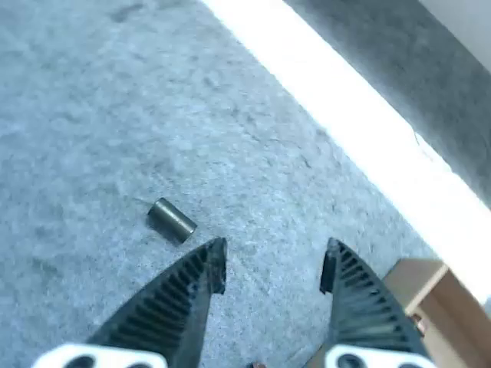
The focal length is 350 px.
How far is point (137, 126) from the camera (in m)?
0.275
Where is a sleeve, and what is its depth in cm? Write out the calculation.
Location: (173, 219)
Endpoints: (153, 204), (190, 234)
Apparent size = sqrt((190 - 153)^2 + (234 - 204)^2) = 48 px
True size: about 3.5 cm
Depth = focal length * true size / apparent size = 350 * 3.5 / 48 = 25.5 cm
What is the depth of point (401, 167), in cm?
31.3
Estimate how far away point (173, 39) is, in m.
0.292
